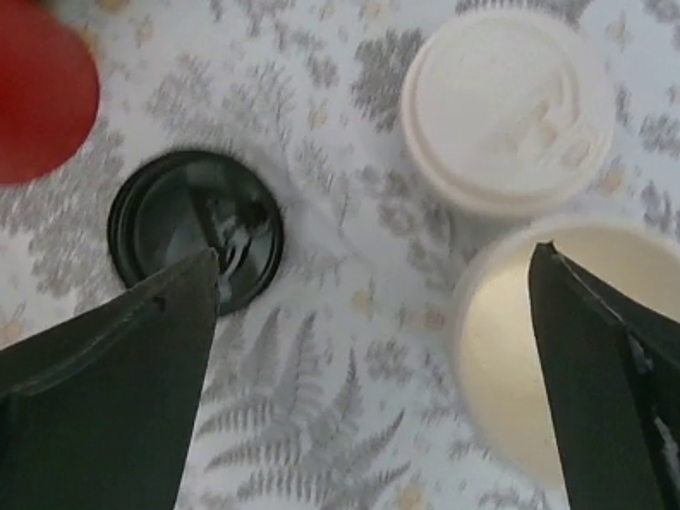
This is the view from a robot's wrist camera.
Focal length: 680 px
How far must I push the gripper forward so the fingertips line up with the black lid near (191, 201)? Answer in cm. Return JSON. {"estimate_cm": 14.4}
Compute the lateral displacement of the black lid near (191, 201) from the center of the fingertips. Answer in cm. Return JSON. Positive means left. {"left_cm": 10.1}
